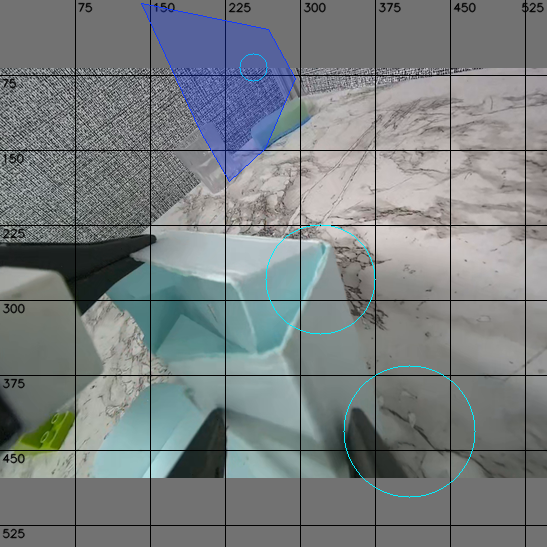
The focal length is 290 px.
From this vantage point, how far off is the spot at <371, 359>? 18.1 centimeters
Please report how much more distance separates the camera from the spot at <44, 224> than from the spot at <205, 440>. 51.8 centimeters
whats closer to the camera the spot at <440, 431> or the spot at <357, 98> The spot at <440, 431>
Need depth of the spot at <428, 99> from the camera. 34.4 centimeters
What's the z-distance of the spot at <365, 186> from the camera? 30.1 centimeters
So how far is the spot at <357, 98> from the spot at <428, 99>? 15.1 centimeters
